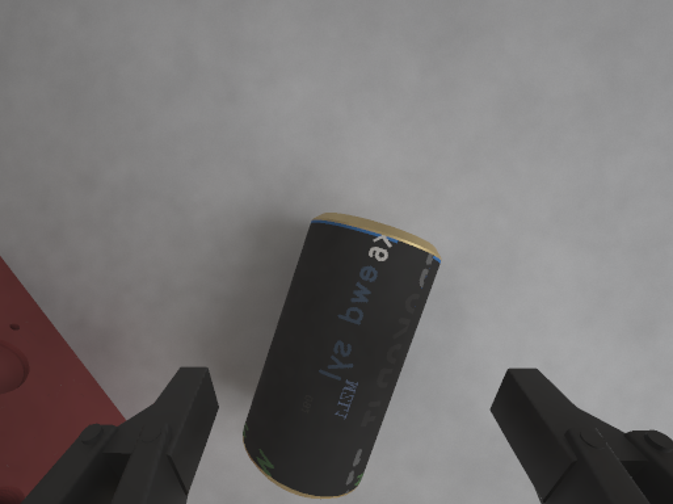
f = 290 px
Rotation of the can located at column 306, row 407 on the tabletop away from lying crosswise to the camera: 72°
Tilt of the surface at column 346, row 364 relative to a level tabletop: 2°
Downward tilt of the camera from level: 86°
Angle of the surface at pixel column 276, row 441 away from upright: 61°
